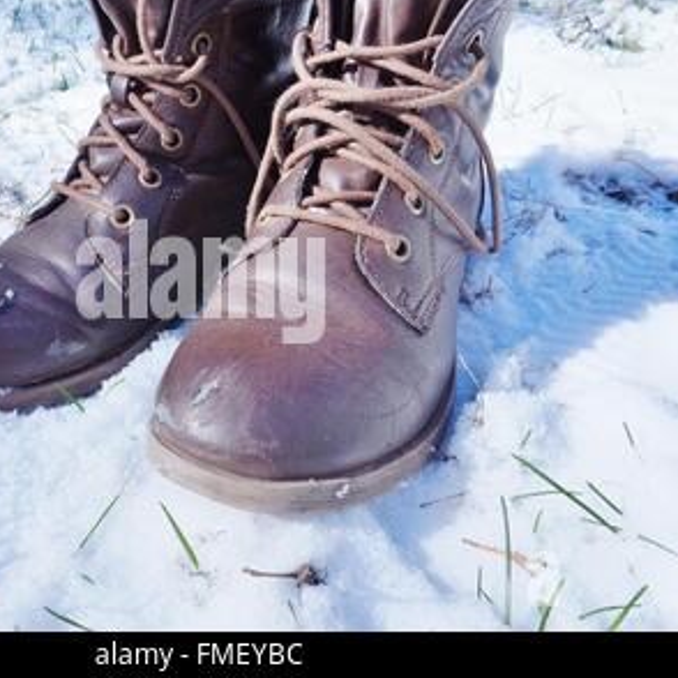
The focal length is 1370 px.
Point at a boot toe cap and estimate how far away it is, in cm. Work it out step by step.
Position in the image: (282, 404)
Edge pixels: (160, 393), (425, 416)
Size in the image = sqrt((425 - 160)^2 + (416 - 393)^2) = 266 px
Actual size ≈ 9.1 cm
Depth = focal length * actual size / size in the image = 1370 * 9.1 / 266 = 46.9 cm
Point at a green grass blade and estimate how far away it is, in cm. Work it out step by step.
Position in the image: (566, 494)
Edge pixels: (513, 455), (616, 531)
Size in the image = sqrt((616 - 513)^2 + (531 - 455)^2) = 128 px
Actual size ≈ 4.3 cm
Depth = focal length * actual size / size in the image = 1370 * 4.3 / 128 = 46.0 cm
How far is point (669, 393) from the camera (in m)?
0.52
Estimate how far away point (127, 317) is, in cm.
56.2
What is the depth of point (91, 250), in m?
0.56
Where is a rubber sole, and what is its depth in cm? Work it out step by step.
Position in the image: (300, 487)
Edge pixels: (164, 476), (434, 453)
Size in the image = sqrt((434 - 164)^2 + (476 - 453)^2) = 271 px
Actual size ≈ 9.1 cm
Depth = focal length * actual size / size in the image = 1370 * 9.1 / 271 = 46.0 cm
